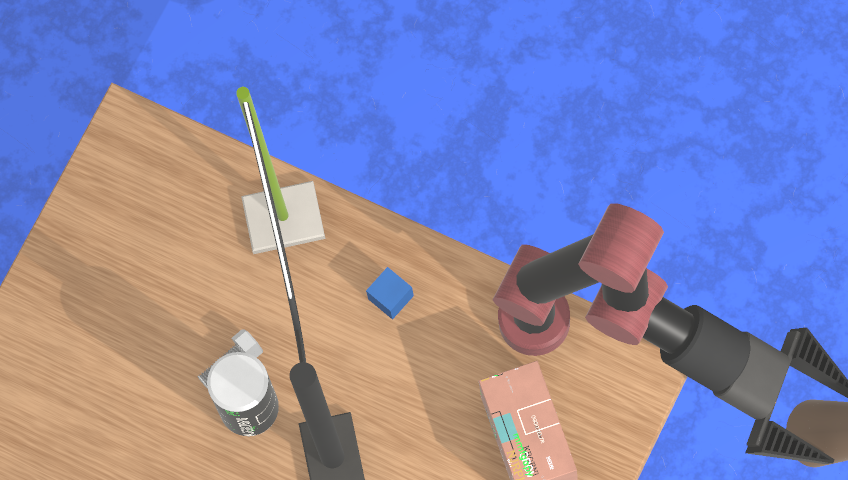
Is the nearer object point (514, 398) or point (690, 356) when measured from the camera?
point (690, 356)

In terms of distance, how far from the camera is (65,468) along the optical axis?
3.498m

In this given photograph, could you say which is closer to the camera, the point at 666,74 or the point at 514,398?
the point at 514,398

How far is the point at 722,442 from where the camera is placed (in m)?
4.267

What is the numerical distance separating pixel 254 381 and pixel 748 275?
3.731 feet

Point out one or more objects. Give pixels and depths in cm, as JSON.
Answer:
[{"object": "cube", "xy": [390, 293], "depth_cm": 349.8}]

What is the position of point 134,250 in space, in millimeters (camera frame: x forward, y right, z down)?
(3567, -326, 12)

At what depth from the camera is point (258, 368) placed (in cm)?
339.2

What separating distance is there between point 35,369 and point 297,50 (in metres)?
1.050

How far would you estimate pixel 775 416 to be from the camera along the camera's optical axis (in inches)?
168.23

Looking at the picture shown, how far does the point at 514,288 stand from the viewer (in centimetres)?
334.6

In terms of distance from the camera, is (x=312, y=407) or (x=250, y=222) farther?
(x=250, y=222)

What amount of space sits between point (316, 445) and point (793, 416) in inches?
19.96

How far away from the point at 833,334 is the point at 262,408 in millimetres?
1152

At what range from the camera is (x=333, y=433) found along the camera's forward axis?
3341 mm

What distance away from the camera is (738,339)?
321.0 cm

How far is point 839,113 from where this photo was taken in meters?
4.393

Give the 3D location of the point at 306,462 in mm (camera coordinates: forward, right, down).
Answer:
(3471, -129, 244)
